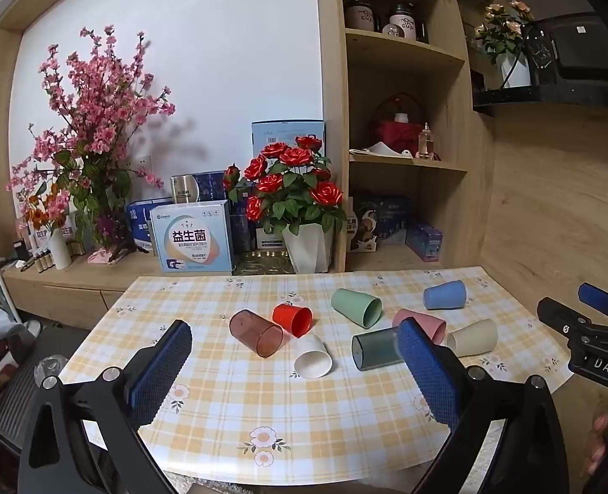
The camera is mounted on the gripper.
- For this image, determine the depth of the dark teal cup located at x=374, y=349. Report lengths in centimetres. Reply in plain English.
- Depth: 40.6 centimeters.
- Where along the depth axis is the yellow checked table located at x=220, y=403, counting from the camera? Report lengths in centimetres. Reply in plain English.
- 34.9 centimeters or so.
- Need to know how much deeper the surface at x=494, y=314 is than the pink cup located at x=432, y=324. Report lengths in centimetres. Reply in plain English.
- 10.0 centimeters.
